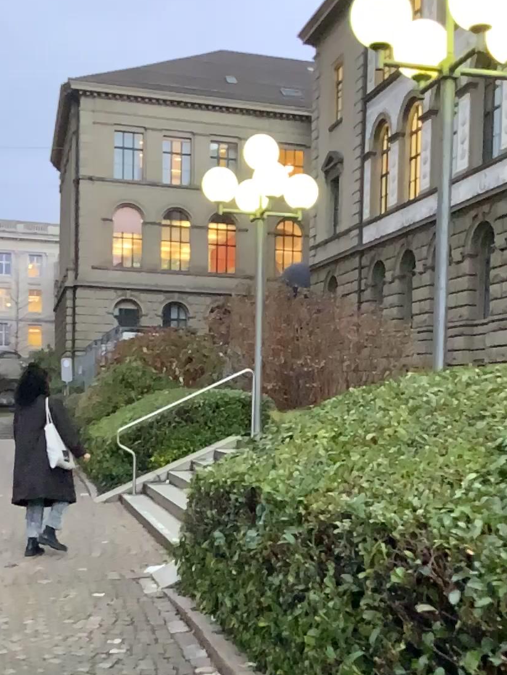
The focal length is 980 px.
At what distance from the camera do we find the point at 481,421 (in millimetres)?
4212

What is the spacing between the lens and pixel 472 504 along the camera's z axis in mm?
3250

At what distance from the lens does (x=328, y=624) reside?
3.62m

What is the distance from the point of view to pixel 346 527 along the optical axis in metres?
3.83

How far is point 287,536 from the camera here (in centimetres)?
439

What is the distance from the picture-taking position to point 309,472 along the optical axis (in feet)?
15.7
